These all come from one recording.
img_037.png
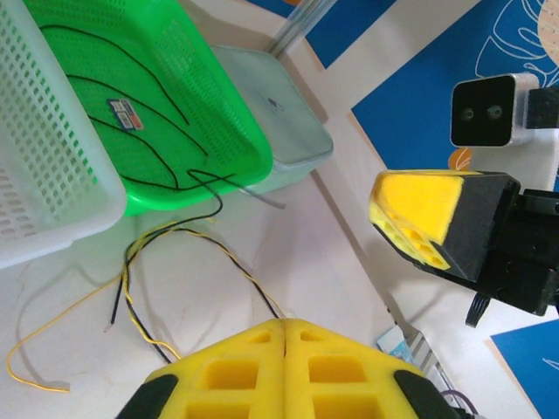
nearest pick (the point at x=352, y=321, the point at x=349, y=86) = The point at x=352, y=321.
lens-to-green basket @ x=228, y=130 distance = 54 cm.
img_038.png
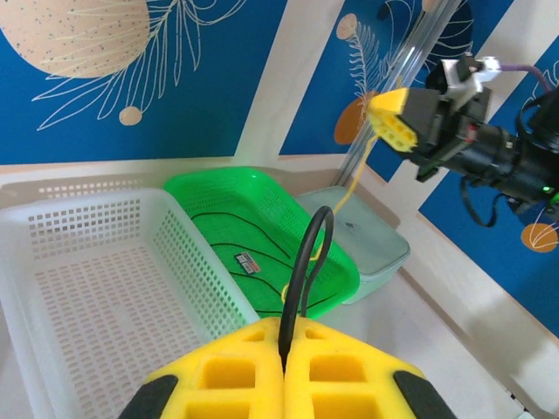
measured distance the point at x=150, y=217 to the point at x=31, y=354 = 30 cm.
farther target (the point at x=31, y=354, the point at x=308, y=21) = The point at x=308, y=21.
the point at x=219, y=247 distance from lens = 70 cm.
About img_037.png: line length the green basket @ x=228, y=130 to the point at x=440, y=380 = 65 cm.
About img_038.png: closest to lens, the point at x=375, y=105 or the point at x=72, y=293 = The point at x=375, y=105.
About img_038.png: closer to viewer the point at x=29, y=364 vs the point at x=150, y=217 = The point at x=29, y=364.
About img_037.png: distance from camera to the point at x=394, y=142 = 71 cm.
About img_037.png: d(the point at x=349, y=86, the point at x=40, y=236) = 66 cm.
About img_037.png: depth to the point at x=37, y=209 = 35 cm.
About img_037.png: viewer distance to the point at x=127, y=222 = 42 cm.
